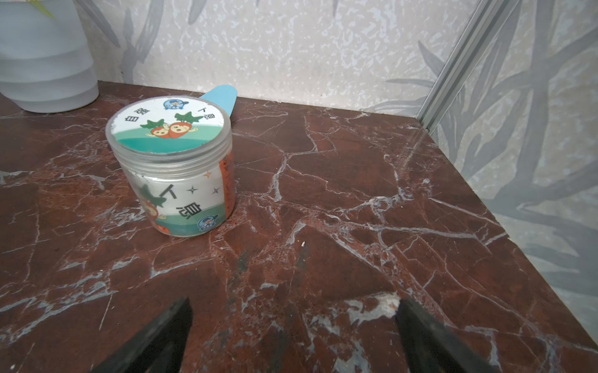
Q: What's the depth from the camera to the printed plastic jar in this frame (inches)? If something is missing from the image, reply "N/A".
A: Around 5.5 inches
